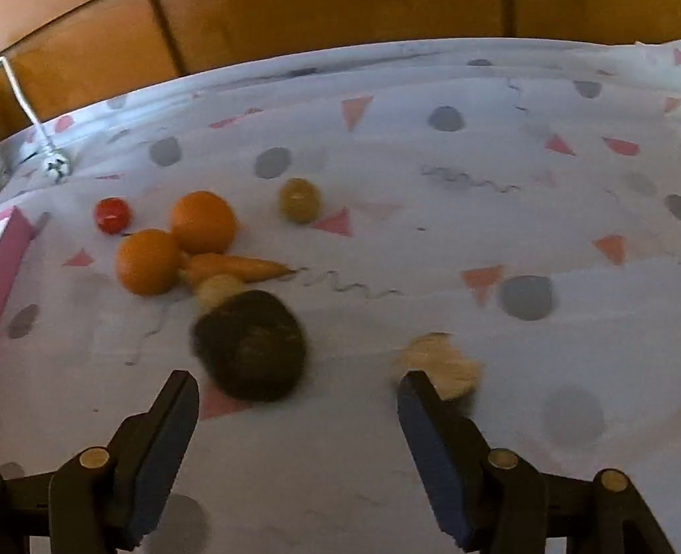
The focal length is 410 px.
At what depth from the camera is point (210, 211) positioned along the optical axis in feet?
0.730

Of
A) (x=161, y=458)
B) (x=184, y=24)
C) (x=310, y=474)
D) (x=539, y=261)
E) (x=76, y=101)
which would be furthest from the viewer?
(x=76, y=101)

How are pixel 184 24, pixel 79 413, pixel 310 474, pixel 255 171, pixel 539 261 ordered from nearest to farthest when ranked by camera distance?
pixel 310 474 → pixel 79 413 → pixel 539 261 → pixel 255 171 → pixel 184 24

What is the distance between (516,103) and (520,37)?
0.574 ft

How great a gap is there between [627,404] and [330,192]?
211mm

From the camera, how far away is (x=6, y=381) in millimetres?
179

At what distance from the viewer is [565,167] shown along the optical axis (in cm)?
24.9

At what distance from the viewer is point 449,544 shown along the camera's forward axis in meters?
0.118

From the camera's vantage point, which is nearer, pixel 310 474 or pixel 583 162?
pixel 310 474

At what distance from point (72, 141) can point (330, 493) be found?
49.2 centimetres

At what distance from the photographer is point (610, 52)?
1.116 ft

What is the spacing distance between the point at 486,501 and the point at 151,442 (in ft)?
0.235

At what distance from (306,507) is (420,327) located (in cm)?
9.3

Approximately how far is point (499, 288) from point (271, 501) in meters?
0.142

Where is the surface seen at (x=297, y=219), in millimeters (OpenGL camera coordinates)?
(-26, 34, -242)

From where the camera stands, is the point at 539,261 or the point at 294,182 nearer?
the point at 539,261

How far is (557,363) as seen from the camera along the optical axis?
16.0cm

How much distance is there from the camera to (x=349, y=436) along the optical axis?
0.504 feet

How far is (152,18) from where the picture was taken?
358mm

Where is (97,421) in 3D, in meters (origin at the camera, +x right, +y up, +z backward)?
(-0.115, -0.071, -0.163)

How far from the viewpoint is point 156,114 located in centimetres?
39.7

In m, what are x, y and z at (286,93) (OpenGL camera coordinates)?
(-0.049, 0.177, -0.365)

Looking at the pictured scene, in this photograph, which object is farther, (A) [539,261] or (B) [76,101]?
(B) [76,101]
